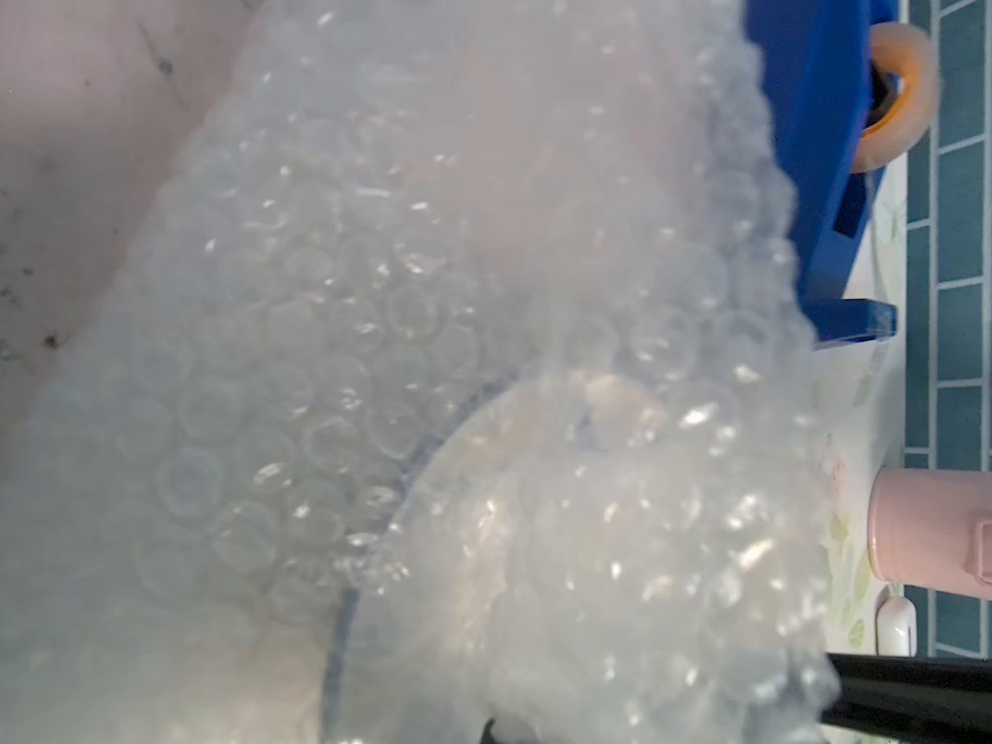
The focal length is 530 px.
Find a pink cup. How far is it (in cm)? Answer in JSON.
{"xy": [975, 534], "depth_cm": 37.3}
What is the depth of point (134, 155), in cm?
10.6
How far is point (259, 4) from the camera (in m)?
0.12
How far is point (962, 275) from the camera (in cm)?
52.5
